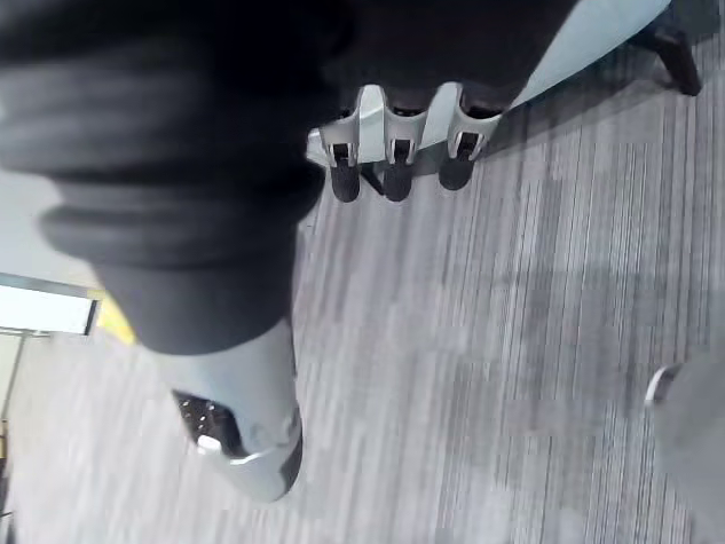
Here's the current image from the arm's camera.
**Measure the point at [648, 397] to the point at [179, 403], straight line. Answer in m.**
0.604 m

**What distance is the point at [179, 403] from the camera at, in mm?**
59 mm

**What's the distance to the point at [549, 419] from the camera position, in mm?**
542 mm

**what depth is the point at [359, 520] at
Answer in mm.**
719 mm

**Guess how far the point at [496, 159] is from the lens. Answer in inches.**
29.2 in

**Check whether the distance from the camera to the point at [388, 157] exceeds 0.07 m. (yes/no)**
Yes

